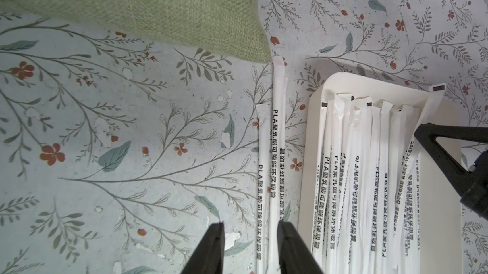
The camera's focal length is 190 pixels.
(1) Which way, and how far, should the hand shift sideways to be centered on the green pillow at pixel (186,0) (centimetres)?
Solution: 4.2 centimetres left
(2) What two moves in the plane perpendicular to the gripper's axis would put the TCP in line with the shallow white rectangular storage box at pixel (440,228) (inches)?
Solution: 8.7 inches right, then 4.6 inches down
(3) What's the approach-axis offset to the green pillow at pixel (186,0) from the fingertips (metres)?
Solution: 0.075 metres
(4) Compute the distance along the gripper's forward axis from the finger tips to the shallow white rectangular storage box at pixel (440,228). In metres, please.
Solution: 0.087 metres
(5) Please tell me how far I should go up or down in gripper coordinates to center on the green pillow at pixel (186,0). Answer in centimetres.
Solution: 9.9 centimetres up
